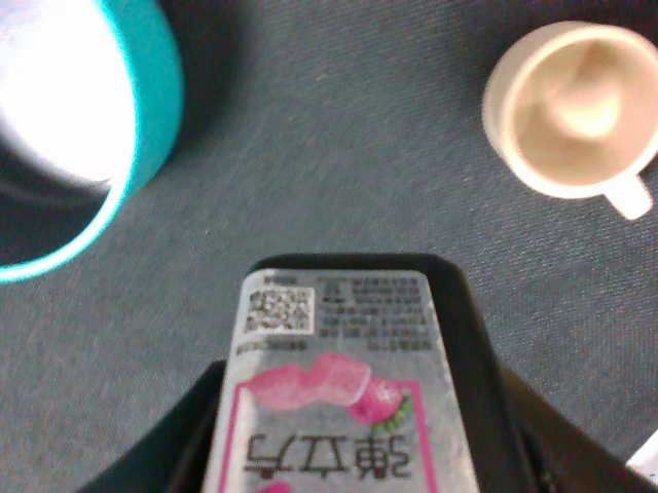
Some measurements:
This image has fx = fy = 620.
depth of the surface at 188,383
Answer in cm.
29.5
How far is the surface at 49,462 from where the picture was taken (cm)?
31.5
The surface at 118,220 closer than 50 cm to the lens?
yep
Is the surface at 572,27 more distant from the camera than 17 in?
nope
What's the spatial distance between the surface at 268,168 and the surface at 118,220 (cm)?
6.8
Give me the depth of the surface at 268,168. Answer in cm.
25.4
